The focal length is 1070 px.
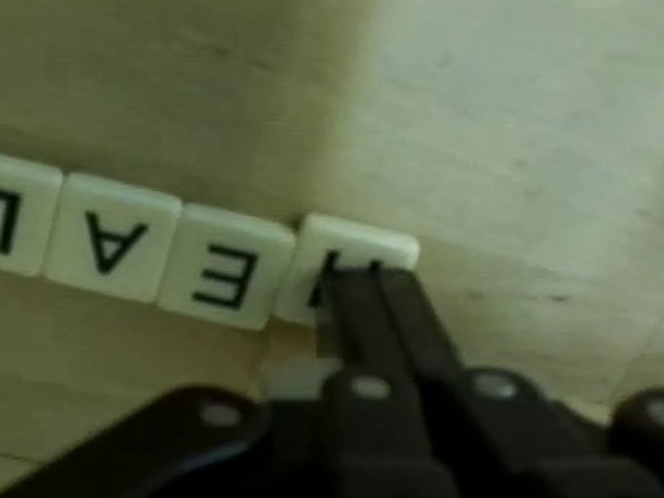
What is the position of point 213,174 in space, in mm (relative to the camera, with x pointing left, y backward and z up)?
(18, -164, 12)

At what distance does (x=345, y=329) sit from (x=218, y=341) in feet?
0.126

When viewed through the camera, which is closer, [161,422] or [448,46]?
[161,422]

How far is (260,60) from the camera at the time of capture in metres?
0.155

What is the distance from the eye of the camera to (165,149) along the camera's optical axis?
0.528ft

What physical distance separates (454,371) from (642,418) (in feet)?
0.072

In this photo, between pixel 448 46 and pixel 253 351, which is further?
pixel 253 351

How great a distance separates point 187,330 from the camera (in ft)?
0.587

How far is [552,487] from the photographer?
10.5cm

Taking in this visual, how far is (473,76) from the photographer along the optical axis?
0.160 meters

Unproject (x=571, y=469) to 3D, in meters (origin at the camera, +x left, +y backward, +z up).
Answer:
(-0.022, -0.108, -0.021)

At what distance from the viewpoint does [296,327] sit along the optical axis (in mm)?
181

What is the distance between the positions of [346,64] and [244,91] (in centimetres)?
1.5

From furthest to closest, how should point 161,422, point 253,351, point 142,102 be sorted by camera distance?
point 253,351
point 142,102
point 161,422

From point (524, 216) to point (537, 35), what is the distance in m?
0.030

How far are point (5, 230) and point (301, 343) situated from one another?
0.175ft

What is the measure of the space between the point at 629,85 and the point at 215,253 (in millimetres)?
66

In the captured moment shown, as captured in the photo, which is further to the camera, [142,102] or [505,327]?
[505,327]

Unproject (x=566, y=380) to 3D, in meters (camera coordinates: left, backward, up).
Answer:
(-0.039, -0.192, -0.022)

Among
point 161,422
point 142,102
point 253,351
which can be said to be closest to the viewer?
point 161,422

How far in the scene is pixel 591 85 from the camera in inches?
6.40

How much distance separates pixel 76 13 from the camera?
0.486 ft

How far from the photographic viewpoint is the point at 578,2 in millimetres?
156
